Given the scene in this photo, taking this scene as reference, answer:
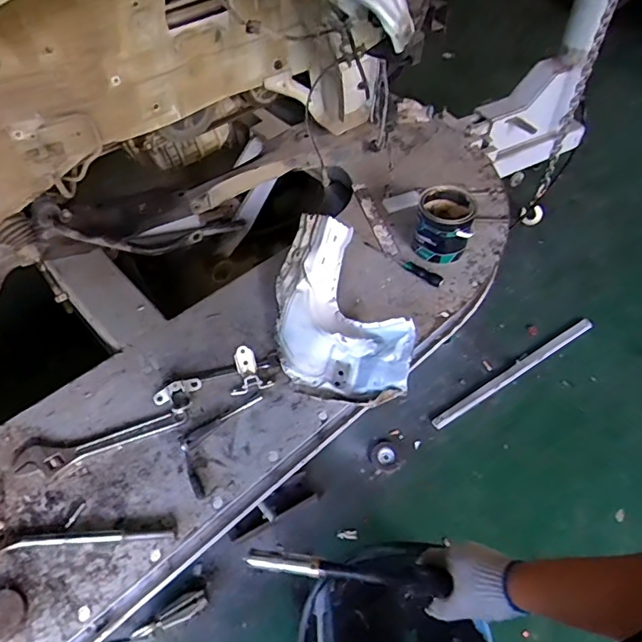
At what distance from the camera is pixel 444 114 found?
6.135 feet

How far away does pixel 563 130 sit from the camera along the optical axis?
2079 millimetres

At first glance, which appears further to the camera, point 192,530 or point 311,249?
point 311,249

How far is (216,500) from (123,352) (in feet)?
1.50

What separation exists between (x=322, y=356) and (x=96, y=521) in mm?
583

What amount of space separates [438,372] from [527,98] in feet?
4.17

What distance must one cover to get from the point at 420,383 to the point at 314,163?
2.971 feet

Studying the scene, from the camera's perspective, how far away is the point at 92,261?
1455 mm

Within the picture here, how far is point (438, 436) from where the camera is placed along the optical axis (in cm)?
169.6

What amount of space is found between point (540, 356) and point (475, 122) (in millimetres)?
897

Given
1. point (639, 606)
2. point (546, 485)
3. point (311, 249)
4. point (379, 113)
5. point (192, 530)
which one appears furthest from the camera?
point (546, 485)

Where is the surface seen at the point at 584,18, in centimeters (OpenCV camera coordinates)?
(93.9, -108.0, 184.8)

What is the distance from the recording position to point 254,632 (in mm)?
1358

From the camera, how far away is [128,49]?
807 millimetres

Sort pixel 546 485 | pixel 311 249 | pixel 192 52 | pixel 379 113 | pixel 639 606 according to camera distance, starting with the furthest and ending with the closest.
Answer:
pixel 546 485 > pixel 311 249 > pixel 379 113 > pixel 192 52 > pixel 639 606

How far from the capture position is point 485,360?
1.90 metres

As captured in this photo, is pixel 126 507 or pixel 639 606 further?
pixel 126 507

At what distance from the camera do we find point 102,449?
3.679ft

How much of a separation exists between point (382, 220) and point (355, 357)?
55.1 cm

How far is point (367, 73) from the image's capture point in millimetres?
1053

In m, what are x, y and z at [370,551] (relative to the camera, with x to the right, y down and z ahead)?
(0.111, 0.517, 1.165)

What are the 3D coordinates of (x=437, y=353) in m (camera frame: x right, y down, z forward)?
(0.413, 0.114, 1.836)

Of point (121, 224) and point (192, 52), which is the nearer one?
point (192, 52)
